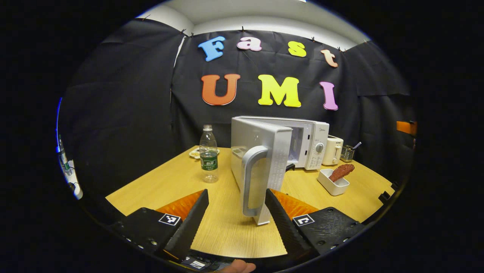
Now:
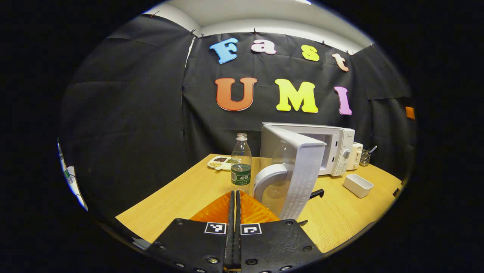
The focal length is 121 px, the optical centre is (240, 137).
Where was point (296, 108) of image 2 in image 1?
[278, 102]
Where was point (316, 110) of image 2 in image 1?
[299, 105]
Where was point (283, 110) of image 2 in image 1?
[265, 104]
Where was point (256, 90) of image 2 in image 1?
[239, 86]
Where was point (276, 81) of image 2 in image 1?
[259, 76]
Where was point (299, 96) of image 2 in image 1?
[282, 91]
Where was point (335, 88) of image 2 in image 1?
[320, 83]
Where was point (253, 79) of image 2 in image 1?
[237, 75]
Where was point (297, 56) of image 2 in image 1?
[283, 52]
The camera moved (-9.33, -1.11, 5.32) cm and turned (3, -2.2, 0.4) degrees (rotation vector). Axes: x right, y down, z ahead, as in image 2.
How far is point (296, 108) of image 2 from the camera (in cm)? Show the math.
Same point in image 1: (278, 102)
Lens distortion: too large to triangulate
Estimated depth ≈ 80.5 cm
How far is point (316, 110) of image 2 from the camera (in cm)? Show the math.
Same point in image 1: (299, 105)
Lens distortion: too large to triangulate
Estimated depth ≈ 78.9 cm
